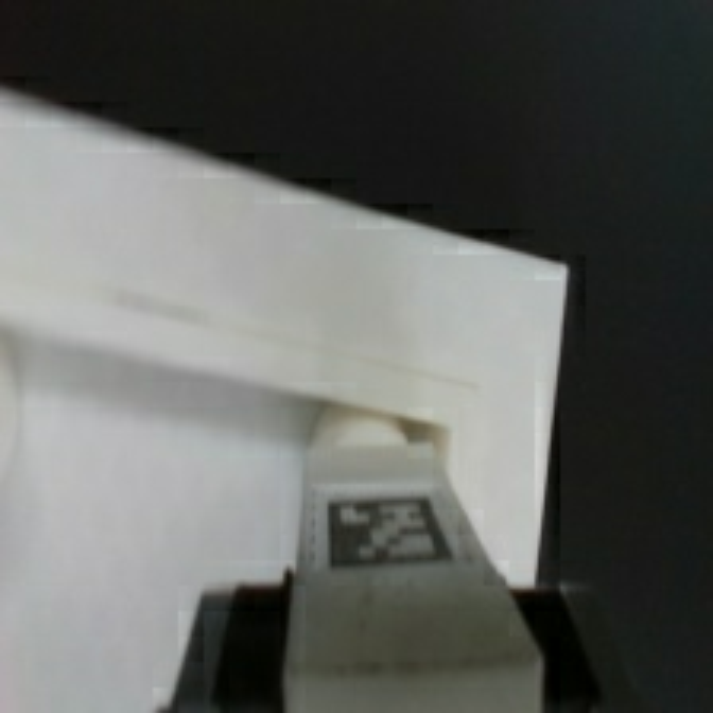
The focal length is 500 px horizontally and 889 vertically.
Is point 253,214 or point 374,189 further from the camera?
point 374,189

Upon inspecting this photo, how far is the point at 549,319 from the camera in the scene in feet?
0.416

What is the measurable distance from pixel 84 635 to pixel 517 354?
134mm

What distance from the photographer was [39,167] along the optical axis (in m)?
0.113

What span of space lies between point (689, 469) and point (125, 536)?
179 millimetres

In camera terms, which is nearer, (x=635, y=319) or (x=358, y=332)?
(x=358, y=332)

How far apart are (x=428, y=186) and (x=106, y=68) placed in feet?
0.300

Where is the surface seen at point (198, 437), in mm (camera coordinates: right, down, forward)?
(-48, 14, 149)

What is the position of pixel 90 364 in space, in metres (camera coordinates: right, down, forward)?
(-0.077, 0.002, 0.143)

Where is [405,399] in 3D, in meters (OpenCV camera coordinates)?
(0.011, 0.007, 0.126)

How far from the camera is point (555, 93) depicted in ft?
0.495

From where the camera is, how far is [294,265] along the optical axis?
0.120m

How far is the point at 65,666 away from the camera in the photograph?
152mm

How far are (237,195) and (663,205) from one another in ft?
0.425

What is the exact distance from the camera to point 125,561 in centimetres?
15.1

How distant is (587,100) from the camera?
15.2 cm

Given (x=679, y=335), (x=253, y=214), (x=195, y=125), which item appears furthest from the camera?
(x=679, y=335)

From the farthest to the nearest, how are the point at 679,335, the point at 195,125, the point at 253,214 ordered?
the point at 679,335
the point at 195,125
the point at 253,214

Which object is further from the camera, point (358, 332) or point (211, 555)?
point (211, 555)

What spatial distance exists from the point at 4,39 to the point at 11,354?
0.157 feet

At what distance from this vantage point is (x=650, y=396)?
163mm

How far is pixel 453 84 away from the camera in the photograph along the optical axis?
148mm
